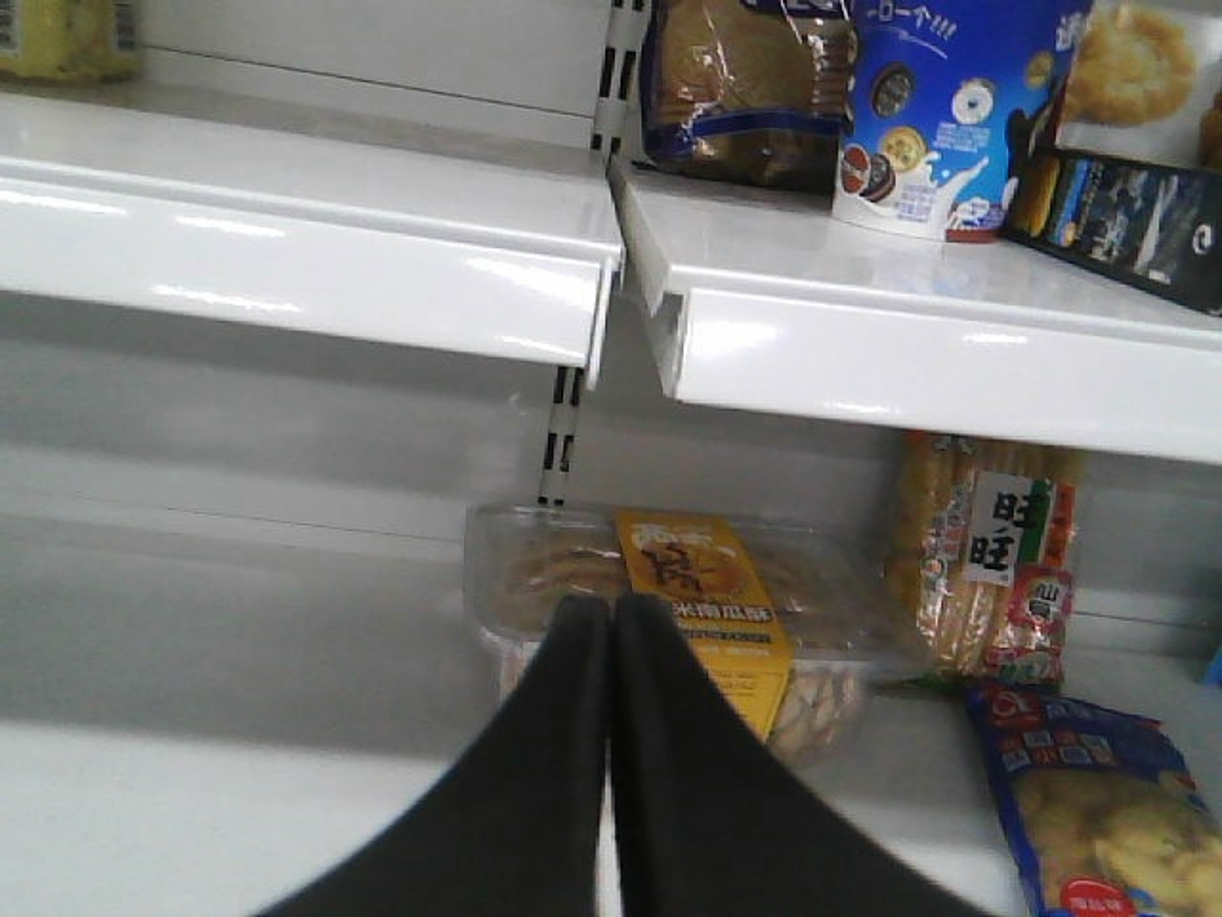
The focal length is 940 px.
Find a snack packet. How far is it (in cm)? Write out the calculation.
Location: (1110, 830)
Edge pixels: (995, 799), (1200, 799)
Size in pixels = 1200 − 995 = 205 px
Actual size ≈ 10.2 cm
Distance from the camera = focal length × actual size / size in pixels = 940 × 10.2 / 205 = 46.8 cm
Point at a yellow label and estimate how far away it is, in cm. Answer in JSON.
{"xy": [690, 562], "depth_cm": 52.9}
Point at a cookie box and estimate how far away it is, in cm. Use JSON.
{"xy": [531, 554], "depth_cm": 52.9}
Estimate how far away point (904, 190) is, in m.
0.36
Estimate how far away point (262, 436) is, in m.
0.64
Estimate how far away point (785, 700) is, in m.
0.47
